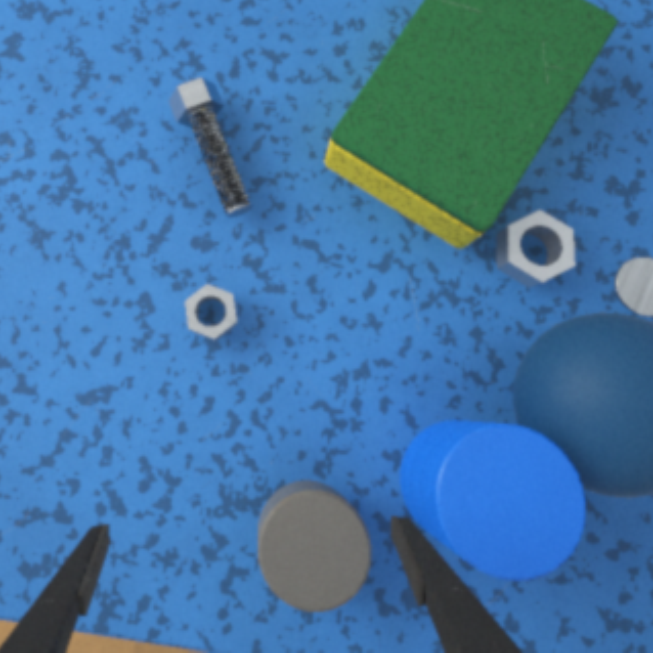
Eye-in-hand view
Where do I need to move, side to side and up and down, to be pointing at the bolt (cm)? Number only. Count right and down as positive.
(-2.0, -11.8)

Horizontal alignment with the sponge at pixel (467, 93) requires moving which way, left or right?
right

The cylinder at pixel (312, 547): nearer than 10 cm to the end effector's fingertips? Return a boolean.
True

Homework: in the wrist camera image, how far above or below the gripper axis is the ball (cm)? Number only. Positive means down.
-2.7

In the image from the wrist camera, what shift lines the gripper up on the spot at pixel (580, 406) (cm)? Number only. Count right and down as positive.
(+10.4, -2.4)

